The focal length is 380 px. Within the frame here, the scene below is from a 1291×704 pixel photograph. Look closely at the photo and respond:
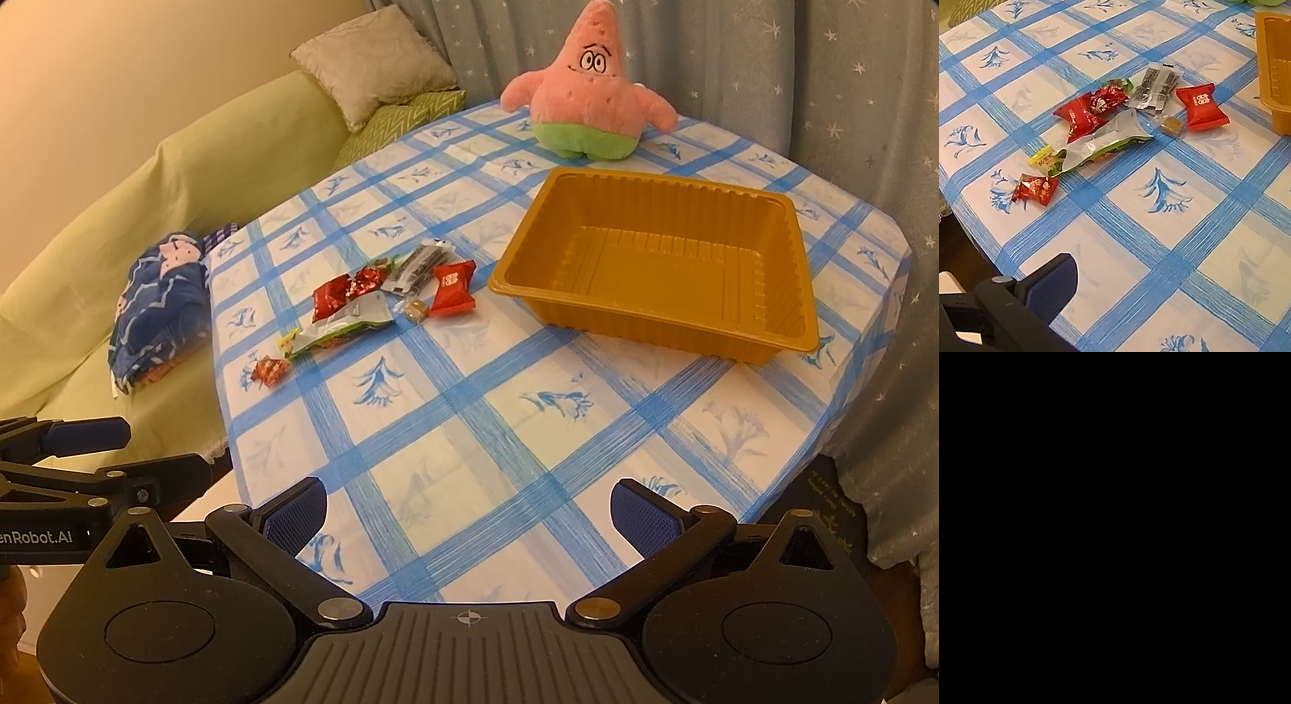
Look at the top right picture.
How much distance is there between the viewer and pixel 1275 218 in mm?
355

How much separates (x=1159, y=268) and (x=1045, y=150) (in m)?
0.181

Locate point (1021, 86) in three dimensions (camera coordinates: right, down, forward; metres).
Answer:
(-0.132, -0.119, 0.507)

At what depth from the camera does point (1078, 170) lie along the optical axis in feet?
1.346

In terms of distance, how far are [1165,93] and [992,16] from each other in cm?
39.6

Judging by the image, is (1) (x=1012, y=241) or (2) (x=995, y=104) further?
(2) (x=995, y=104)

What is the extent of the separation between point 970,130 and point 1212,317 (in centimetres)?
35.6

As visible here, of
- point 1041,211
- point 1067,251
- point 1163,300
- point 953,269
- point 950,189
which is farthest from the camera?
point 953,269

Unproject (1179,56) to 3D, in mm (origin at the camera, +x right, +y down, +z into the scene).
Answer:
(89, -173, 531)

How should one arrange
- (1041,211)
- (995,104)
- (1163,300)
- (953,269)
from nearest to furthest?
(1163,300) → (1041,211) → (995,104) → (953,269)

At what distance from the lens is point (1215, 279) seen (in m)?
0.323

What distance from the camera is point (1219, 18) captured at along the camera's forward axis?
23.34 inches

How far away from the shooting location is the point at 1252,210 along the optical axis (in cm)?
36.4

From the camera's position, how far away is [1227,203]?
1.219ft

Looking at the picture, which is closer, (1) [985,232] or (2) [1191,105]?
(1) [985,232]

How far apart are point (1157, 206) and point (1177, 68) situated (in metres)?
0.230

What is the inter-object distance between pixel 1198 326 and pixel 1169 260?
0.068m

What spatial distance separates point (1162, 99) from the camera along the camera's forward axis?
0.442 metres

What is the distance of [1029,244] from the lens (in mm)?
360

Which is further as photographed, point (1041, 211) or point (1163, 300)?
point (1041, 211)

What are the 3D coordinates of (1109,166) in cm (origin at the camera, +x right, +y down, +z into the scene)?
(-0.6, -1.0, 41.2)

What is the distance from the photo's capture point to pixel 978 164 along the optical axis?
0.425 meters

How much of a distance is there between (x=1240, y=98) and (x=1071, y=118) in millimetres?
217
